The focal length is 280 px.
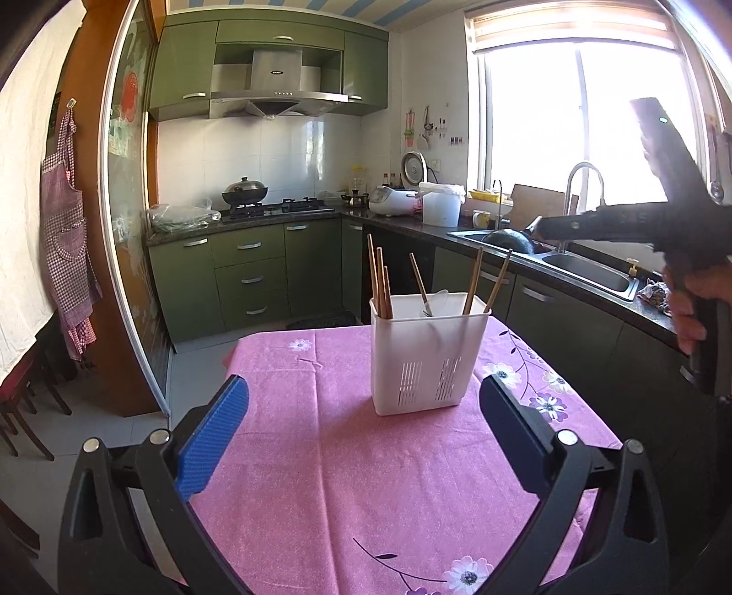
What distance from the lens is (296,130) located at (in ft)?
6.438

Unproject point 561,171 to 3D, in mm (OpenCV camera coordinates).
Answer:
(1059, -686, 1110)

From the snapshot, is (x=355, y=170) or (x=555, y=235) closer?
(x=555, y=235)

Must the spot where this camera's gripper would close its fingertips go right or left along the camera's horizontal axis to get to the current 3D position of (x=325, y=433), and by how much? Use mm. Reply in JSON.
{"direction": "left", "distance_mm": 49}

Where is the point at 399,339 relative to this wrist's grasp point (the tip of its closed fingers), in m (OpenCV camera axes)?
(0.041, 0.010, 0.183)

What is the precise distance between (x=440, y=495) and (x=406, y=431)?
10.8 centimetres

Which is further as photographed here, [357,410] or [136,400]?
[136,400]

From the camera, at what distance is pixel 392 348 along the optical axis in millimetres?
318

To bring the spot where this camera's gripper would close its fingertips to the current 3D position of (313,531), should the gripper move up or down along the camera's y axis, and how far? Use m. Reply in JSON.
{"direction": "down", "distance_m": 0.201}

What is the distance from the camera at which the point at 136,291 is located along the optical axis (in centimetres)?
107.1

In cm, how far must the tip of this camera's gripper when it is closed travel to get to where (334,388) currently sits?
31.8

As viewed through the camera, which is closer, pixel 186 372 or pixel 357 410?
pixel 357 410

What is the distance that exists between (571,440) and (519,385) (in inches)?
16.79

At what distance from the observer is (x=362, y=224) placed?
1646 millimetres

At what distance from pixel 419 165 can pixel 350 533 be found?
5.798ft

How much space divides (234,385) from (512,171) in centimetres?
179.4

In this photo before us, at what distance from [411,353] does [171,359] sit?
182.1 cm

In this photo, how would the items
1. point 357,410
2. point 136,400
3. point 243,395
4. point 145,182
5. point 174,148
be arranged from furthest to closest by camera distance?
point 174,148 > point 145,182 > point 136,400 > point 357,410 > point 243,395

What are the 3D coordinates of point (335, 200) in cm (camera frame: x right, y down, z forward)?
(-22.8, -80.9, 218.3)

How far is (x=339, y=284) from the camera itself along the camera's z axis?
2083mm

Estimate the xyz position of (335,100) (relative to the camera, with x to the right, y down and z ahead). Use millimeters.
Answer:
(-190, -1380, 1579)

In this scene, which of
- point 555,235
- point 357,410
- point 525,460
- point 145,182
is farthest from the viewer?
point 145,182

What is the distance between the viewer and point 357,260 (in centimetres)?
179.7

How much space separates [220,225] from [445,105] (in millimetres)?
1642

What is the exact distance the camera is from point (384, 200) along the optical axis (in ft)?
5.109

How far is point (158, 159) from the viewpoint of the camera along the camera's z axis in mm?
1483

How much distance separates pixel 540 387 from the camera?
1.333 ft
